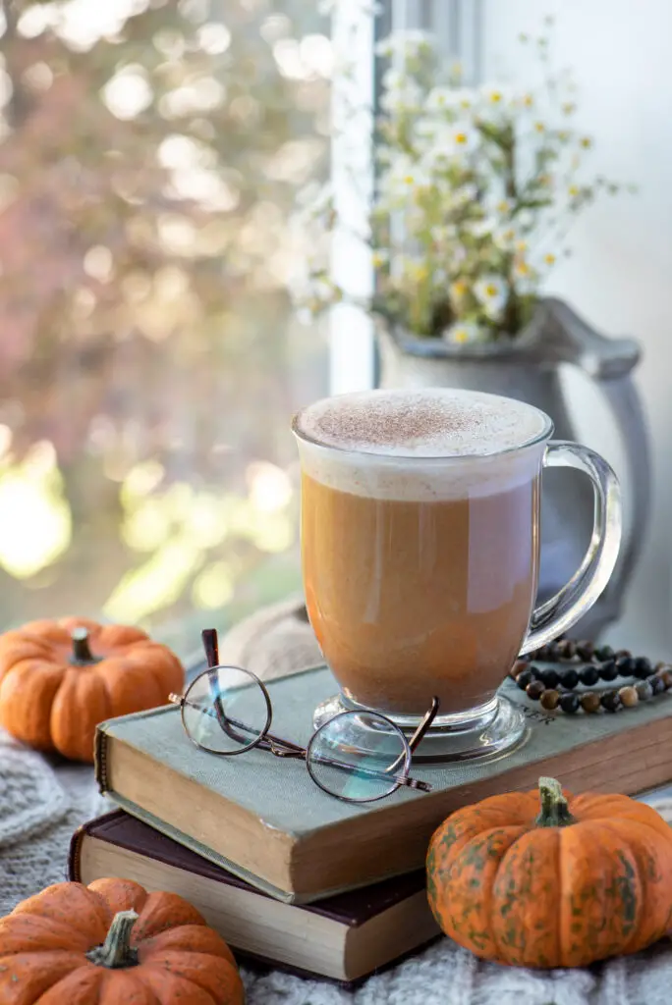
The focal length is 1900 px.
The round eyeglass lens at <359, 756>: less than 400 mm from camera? nope
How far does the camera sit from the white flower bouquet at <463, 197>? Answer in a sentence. The range from the camera to the white flower bouquet at <463, 197> is 1008 mm.
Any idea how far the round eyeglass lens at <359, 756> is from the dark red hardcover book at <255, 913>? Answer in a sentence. The segment joining the round eyeglass lens at <359, 756> and the dark red hardcover book at <255, 913> has a length of 68 mm.
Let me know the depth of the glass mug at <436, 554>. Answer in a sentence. The glass mug at <436, 554> appears at a camera distance of 665 mm.
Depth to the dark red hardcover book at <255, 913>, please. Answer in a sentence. As far as I can tell, the dark red hardcover book at <255, 913> is 655 mm from the camera.
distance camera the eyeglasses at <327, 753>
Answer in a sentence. The eyeglasses at <327, 753> lie at roughly 682 mm from the camera.
